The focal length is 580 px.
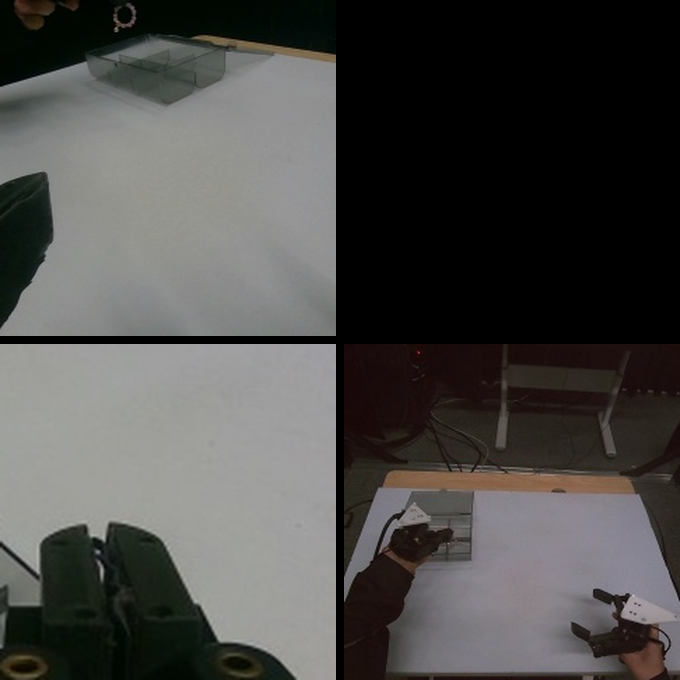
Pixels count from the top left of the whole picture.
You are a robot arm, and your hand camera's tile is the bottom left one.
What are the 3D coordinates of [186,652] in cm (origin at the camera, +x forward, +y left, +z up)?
(7.9, -0.2, -1.9)

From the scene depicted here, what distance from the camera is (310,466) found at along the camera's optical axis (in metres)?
0.346

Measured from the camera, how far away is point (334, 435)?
0.371m

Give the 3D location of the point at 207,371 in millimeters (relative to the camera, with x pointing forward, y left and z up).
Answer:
(388, -23, 89)

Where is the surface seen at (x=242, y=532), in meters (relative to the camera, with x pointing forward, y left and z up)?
(0.299, -0.035, -0.011)

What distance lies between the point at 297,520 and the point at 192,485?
5.6cm

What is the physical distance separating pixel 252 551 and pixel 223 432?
0.285ft

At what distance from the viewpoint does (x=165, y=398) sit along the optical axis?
35.9 centimetres

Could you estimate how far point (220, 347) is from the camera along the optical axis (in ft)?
1.344

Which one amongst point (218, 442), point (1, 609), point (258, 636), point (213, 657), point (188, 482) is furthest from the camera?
point (218, 442)

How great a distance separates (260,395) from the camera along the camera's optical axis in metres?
0.383

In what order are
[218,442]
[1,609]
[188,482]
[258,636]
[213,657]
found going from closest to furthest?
1. [213,657]
2. [1,609]
3. [258,636]
4. [188,482]
5. [218,442]

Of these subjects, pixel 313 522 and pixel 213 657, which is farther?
pixel 313 522

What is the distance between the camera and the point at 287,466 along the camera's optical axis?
342mm

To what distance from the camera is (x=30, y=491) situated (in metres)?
0.284

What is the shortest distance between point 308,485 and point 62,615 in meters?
0.274

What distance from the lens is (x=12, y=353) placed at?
355mm

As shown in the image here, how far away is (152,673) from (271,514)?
24.1 cm

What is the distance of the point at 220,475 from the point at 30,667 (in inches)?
10.32

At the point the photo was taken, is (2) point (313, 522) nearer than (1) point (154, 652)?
No

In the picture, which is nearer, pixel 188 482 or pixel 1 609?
pixel 1 609

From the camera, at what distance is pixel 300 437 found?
0.363 m
